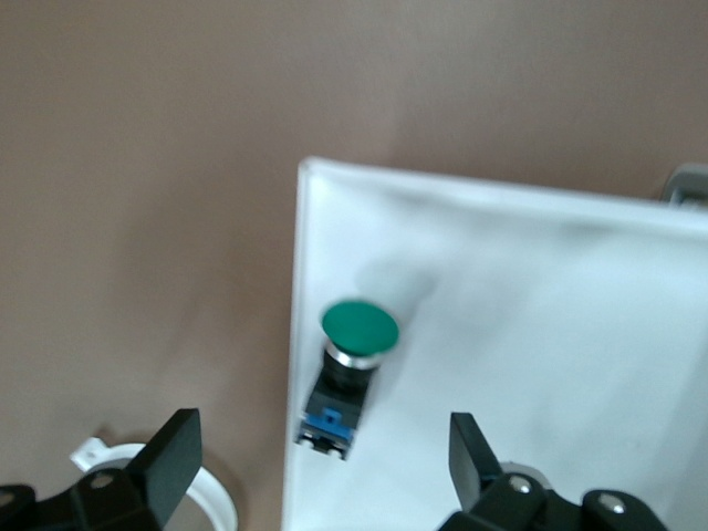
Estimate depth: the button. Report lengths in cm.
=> 21.0 centimetres.
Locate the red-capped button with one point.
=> Not in frame.
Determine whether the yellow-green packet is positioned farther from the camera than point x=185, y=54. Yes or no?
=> Yellow-green packet not found.
